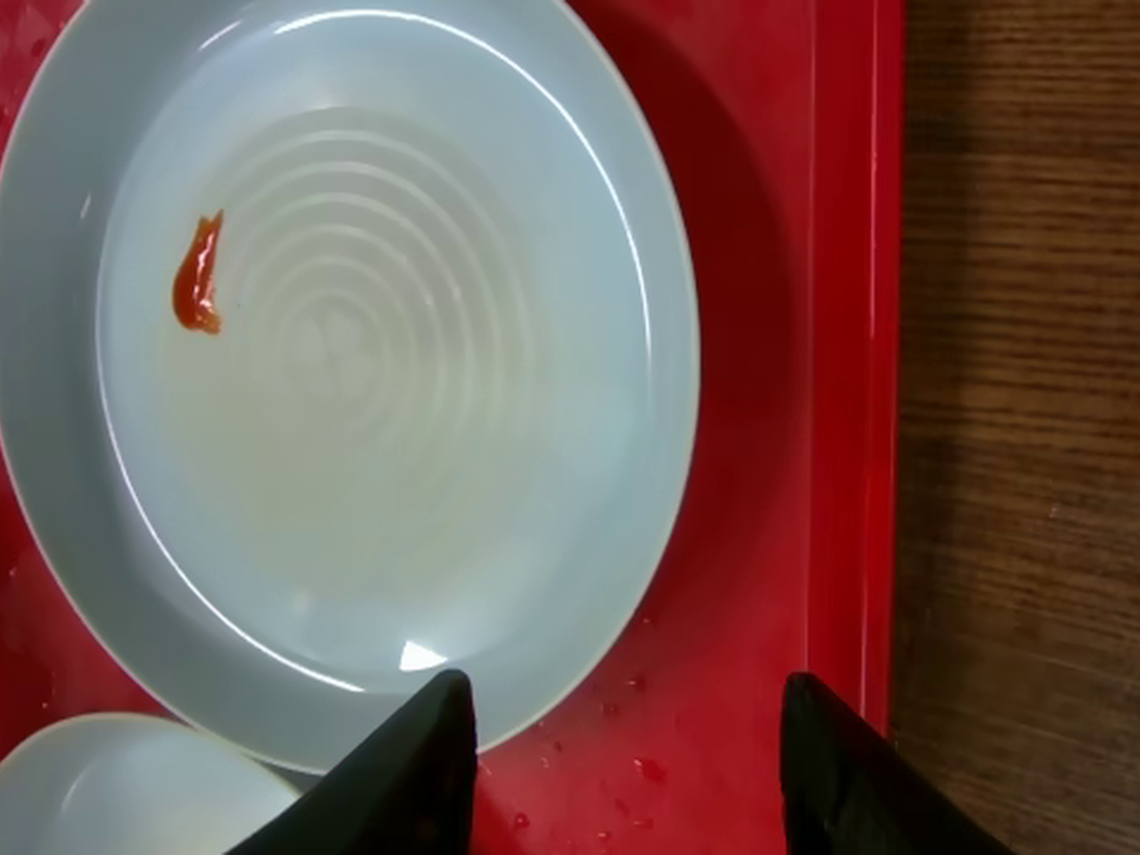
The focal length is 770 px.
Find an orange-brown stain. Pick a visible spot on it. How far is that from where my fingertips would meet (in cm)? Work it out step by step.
Where the fingertips would meet: pixel (625, 707), depth ≈ 9.5 cm
Orange-brown stain: pixel (195, 271), depth ≈ 19.3 cm
Forward = object depth - fingertip depth = 19.3 - 9.5 = 9.8 cm
Right of the fingertips ≈ -10.8 cm
Down from the fingertips ≈ -7.3 cm
Distance = √(forward² + right² + down²) = √(9.8² + (-10.8)² + (-7.3)²) = 16.3 cm
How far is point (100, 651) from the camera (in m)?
0.222
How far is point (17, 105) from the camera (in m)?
0.209
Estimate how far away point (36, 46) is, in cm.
20.4
